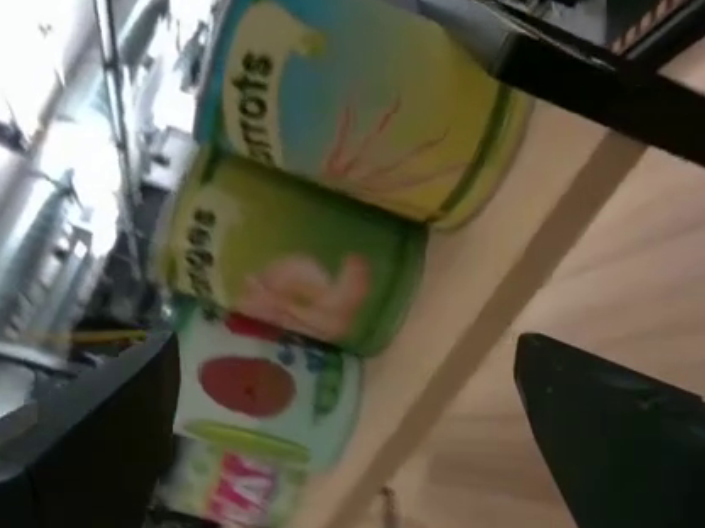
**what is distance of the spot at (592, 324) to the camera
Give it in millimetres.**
That's 369 millimetres.

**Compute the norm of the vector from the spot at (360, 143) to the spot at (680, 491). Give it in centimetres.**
Around 12.8 centimetres, point to point.

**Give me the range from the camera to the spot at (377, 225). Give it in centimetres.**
Its depth is about 21.6 centimetres.

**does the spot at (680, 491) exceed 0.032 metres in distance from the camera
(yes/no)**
yes

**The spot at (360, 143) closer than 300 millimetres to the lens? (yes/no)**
yes

